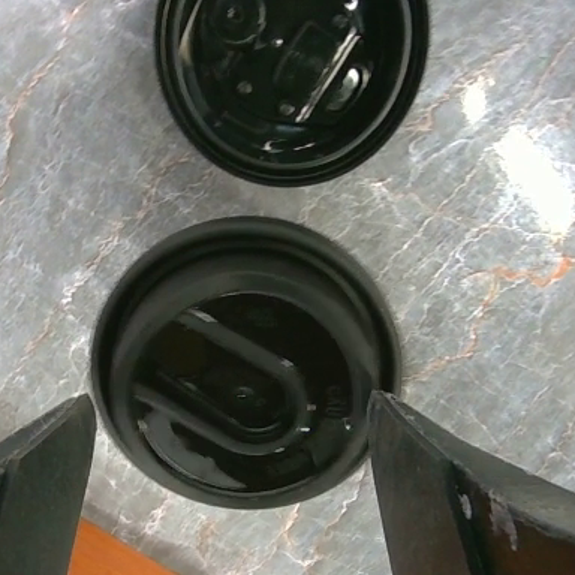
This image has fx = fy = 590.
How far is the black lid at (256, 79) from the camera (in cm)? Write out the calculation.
Real size: about 8.6 cm
Edge pixels: (160, 79), (420, 79)
Size in pixels = 420 - 160 = 260 px
Depth = focal length * real size / size in pixels = 590 * 8.6 / 260 = 19.5 cm
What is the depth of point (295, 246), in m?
0.157
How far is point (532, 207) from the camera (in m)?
0.232
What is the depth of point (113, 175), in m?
0.240
